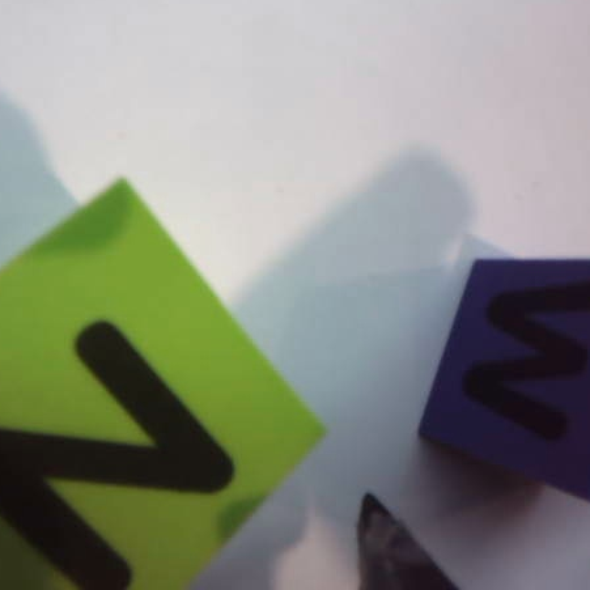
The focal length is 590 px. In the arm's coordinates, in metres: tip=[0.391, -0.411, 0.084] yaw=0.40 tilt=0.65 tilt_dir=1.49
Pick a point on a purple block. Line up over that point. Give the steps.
Purple block: at (529, 397)
Spot straight below the gripper: (163, 515)
Error right in the picture: about 0.085 m
Error up in the picture: about 0.015 m
Picture right, in the arm's axes = (cos(yaw), sin(yaw)) = (cos(0.40), sin(0.40)) = (0.921, 0.389)
Picture up, in the arm's axes = (-sin(yaw), cos(yaw)) = (-0.389, 0.921)
Move = error right * picture right + error up * picture up = 0.085 * (0.921, 0.389) + 0.015 * (-0.389, 0.921) = (0.072, 0.047) m
New position = tip + move = (0.391, -0.411) + (0.072, 0.047) = (0.463, -0.364) m
Distance to move = sqrt(0.072^2 + 0.047^2) = 0.086 m
Lined up to begin with (within 0.02 m)? 0.086 >= 0.02, so no
